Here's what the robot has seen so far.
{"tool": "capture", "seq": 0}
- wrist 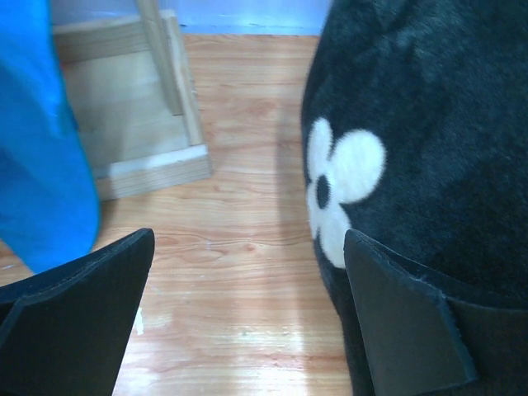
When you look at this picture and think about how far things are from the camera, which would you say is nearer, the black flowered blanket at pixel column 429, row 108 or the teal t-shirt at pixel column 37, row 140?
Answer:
The black flowered blanket.
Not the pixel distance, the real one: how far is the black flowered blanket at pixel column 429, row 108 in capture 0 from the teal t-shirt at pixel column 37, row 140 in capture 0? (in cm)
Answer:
About 24.6 centimetres.
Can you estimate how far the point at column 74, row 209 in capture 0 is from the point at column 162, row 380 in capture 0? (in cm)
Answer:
About 18.5 centimetres.
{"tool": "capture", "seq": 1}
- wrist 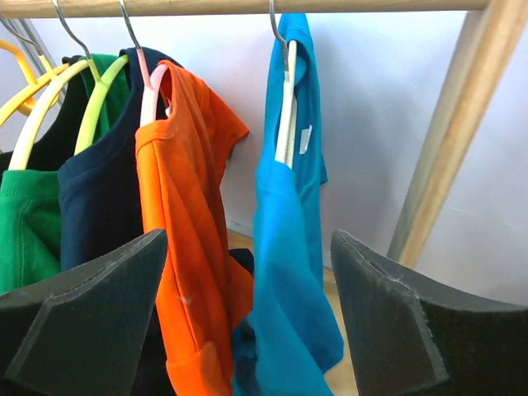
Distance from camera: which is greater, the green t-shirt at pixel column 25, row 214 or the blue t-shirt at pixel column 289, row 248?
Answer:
The green t-shirt.
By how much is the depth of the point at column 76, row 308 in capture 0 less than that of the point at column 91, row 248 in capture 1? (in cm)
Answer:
12.7 centimetres.
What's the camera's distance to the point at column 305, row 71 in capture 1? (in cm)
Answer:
About 28.7 centimetres.
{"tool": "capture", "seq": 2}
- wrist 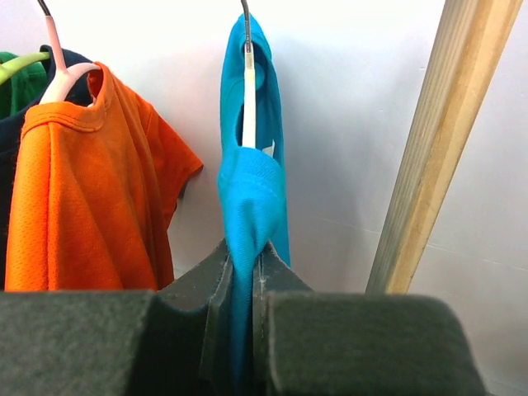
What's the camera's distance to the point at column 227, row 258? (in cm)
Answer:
About 10.6 centimetres.
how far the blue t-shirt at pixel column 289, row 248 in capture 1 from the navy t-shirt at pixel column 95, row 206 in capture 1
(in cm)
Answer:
About 14.0 centimetres.
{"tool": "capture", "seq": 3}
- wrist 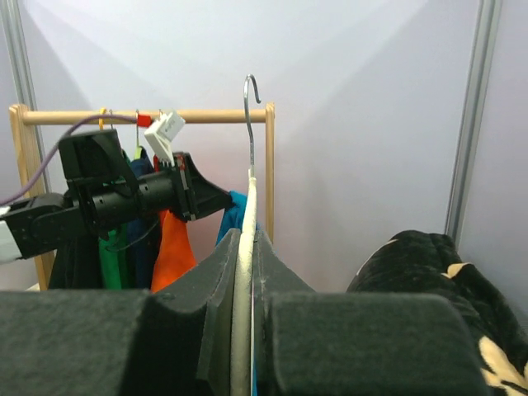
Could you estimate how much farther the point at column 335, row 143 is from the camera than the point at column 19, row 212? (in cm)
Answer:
About 44.5 centimetres.
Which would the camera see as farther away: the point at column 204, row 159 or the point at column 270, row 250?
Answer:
The point at column 204, row 159.
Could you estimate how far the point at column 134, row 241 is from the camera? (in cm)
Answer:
About 50.4 centimetres.
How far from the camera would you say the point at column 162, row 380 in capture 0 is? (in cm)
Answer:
About 30.4 centimetres.
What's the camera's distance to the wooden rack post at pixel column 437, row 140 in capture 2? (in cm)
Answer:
About 17.2 centimetres.
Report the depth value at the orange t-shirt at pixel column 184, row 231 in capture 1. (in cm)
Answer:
About 22.1 centimetres.
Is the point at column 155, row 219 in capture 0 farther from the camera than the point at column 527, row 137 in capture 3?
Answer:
No.
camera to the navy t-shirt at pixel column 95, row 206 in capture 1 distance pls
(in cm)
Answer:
About 22.3 centimetres.
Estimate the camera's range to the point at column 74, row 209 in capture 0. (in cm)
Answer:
About 30.5 centimetres.
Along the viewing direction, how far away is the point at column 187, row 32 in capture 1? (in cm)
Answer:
About 48.4 centimetres.
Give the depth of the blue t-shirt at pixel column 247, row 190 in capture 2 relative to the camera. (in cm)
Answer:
About 11.8 centimetres.
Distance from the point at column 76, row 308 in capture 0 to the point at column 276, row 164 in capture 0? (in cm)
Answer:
About 32.8 centimetres.
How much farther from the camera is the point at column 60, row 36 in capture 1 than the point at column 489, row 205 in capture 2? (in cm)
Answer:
25.0 centimetres.
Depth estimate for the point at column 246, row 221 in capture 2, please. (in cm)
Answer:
About 10.9 centimetres.
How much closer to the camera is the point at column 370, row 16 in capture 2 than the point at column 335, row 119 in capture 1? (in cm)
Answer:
15.1 centimetres.
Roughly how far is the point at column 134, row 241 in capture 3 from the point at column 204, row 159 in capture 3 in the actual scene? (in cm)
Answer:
About 43.2 centimetres.
